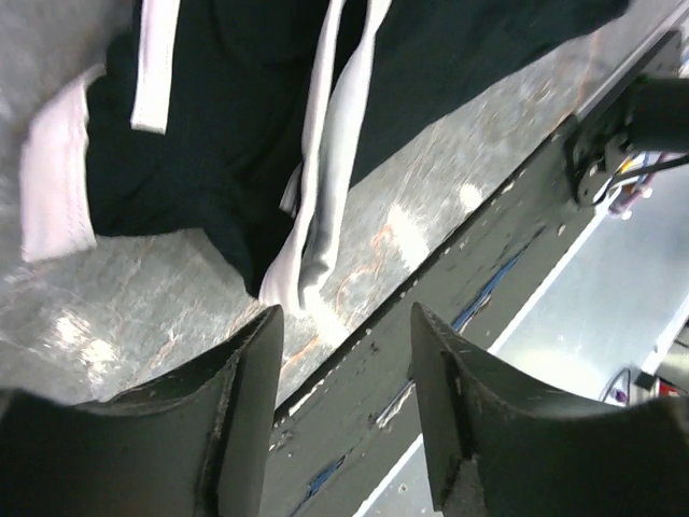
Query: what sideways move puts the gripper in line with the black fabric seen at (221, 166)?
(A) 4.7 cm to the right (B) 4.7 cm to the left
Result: B
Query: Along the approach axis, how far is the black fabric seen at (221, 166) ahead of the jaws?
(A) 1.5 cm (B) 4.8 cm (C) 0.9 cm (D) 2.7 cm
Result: B
